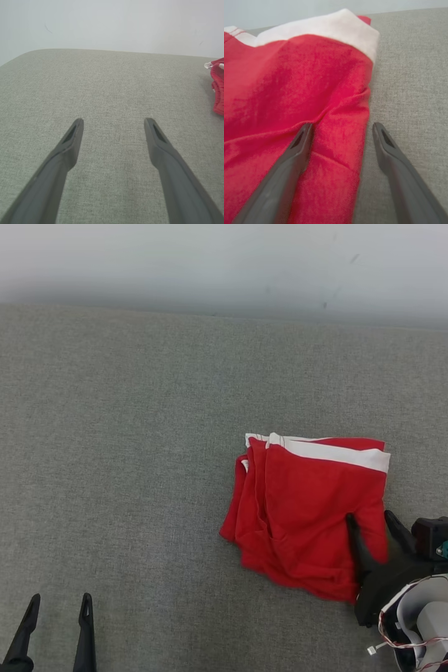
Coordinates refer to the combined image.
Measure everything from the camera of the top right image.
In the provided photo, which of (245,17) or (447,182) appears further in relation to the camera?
(245,17)

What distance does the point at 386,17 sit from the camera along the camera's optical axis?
0.195 metres

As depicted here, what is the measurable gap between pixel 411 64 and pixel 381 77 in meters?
0.028

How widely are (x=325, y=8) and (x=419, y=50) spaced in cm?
40.8

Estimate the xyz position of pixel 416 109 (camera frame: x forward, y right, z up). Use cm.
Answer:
(9.5, 5.2, 0.2)

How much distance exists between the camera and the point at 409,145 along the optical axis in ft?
0.270

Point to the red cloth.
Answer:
(257, 109)

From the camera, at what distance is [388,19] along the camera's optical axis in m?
0.189

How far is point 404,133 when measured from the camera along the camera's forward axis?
87 mm

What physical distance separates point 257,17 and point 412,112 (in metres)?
0.613

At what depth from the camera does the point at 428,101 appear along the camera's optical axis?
0.316 feet

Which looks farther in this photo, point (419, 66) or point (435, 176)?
point (419, 66)

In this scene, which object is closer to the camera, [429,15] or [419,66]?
[419,66]

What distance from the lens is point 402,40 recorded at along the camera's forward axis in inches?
5.79

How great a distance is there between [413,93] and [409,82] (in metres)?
0.011

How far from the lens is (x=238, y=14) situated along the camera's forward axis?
1.774ft

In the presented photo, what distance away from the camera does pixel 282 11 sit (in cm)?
49.5

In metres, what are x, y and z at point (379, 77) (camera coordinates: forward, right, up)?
(0.122, 0.035, 0.028)
